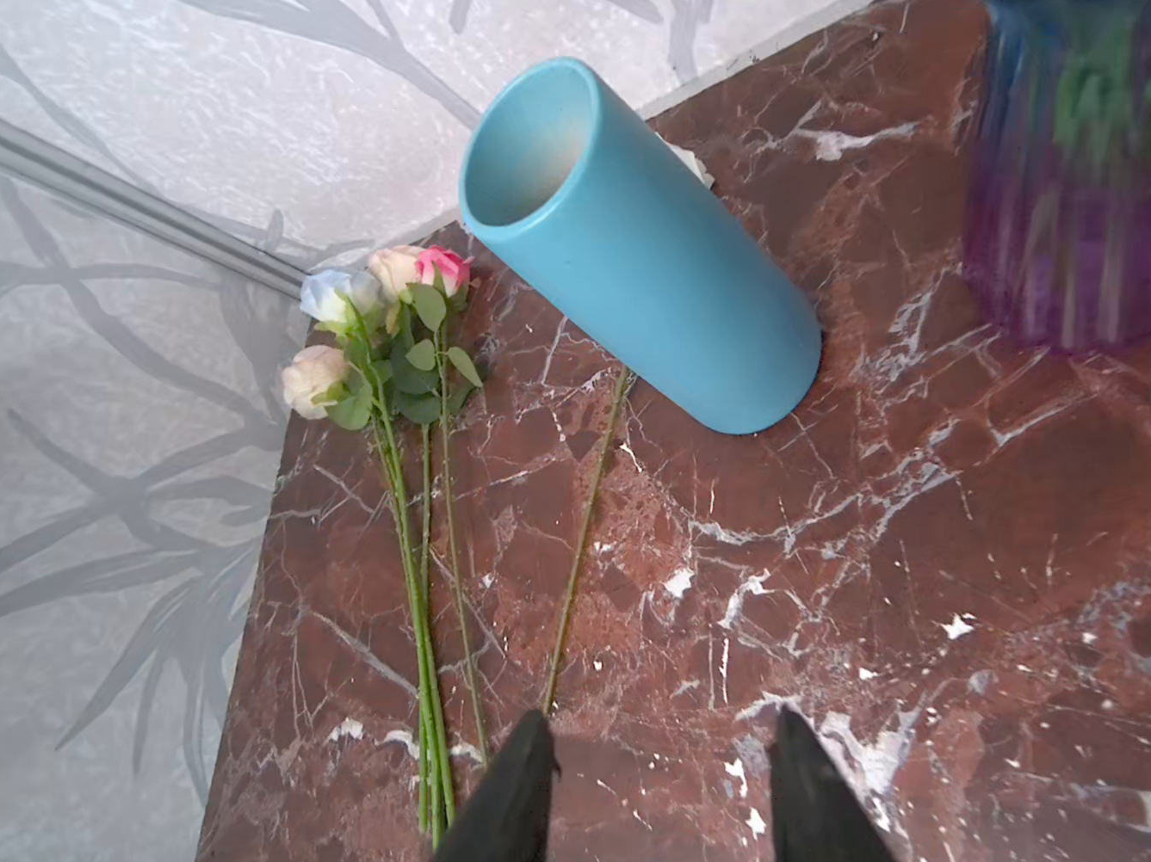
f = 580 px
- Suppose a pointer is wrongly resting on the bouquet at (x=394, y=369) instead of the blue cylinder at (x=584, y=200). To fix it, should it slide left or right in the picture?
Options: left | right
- right
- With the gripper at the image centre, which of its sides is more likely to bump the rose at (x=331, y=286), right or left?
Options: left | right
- left
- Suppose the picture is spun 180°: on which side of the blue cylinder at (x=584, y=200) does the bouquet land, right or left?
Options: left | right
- right
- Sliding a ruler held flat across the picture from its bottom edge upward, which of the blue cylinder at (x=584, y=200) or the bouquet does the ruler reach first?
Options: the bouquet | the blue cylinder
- the bouquet
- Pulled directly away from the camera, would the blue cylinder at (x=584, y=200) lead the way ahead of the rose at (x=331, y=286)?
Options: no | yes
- no
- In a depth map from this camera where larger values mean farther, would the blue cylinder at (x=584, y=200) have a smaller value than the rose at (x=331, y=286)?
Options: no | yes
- yes
